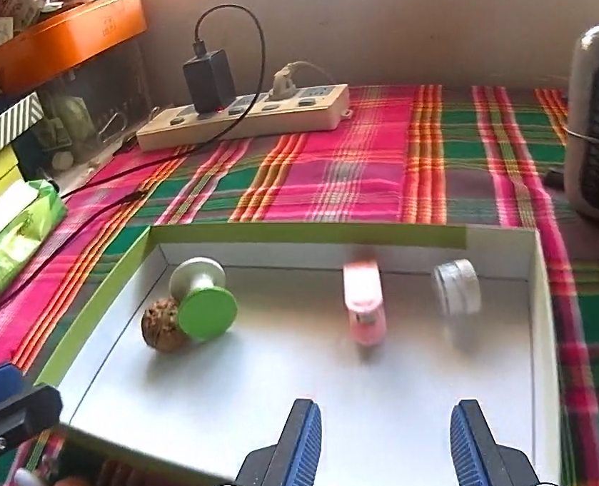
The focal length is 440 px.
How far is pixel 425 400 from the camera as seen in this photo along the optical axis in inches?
7.03

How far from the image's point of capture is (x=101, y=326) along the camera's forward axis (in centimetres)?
24.4

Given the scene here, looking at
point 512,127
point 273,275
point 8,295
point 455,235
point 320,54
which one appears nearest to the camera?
point 455,235

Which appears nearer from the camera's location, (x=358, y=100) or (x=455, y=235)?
(x=455, y=235)

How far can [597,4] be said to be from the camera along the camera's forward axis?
37.9 centimetres

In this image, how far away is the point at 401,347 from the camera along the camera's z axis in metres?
0.205

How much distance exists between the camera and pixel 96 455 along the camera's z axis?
0.195m

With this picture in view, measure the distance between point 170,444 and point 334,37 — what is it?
51.7 cm

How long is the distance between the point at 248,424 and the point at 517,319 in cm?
14.2

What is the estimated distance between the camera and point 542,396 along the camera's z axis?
0.152 metres

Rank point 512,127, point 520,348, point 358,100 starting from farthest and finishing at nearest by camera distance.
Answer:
point 358,100 → point 512,127 → point 520,348

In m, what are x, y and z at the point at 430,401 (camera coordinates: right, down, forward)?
(0.056, 0.069, 0.177)

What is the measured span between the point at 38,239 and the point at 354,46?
1.430 feet

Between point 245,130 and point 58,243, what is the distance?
223 millimetres

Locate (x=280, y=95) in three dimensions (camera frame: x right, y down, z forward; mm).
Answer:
(-25, -161, 466)

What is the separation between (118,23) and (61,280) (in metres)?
0.395

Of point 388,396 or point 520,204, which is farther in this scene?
point 520,204

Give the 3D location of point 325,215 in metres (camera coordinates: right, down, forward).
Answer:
(0.018, -0.020, 0.310)

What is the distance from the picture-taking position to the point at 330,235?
0.243 metres

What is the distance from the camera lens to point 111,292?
0.831 feet

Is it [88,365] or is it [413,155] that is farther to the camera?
[413,155]

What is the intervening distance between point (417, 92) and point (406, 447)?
1.400ft

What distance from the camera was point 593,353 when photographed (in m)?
0.173
